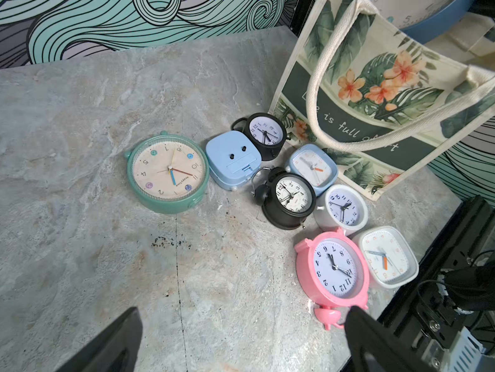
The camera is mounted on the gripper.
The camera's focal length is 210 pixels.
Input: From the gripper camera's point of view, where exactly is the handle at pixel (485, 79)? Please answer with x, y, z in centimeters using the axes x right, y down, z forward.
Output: [27.2, -12.0, 23.7]
